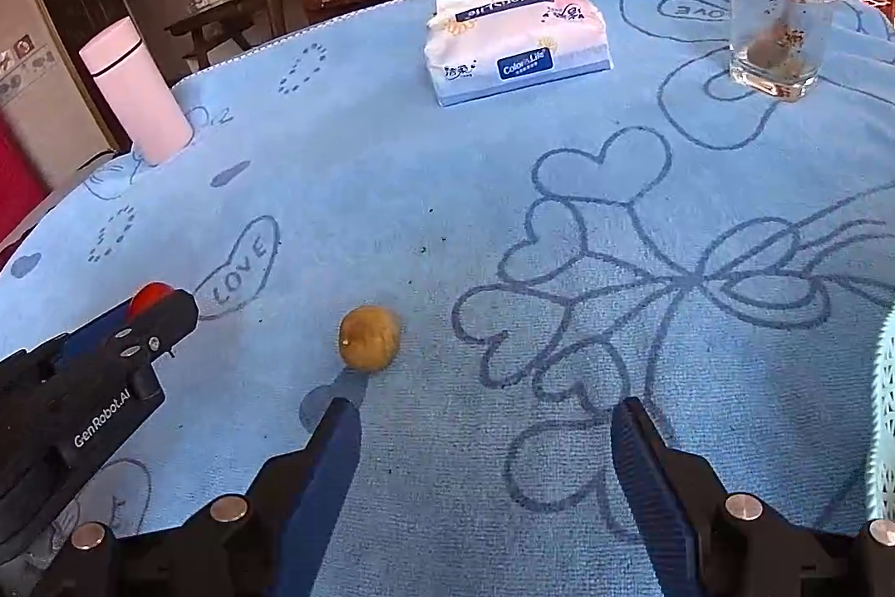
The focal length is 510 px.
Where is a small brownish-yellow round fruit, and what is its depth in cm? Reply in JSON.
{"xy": [369, 333], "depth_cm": 20.2}
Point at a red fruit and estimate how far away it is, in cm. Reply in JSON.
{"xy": [152, 292], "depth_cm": 18.8}
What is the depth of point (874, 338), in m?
0.155
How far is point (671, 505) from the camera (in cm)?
7.8
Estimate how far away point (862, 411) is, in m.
0.139
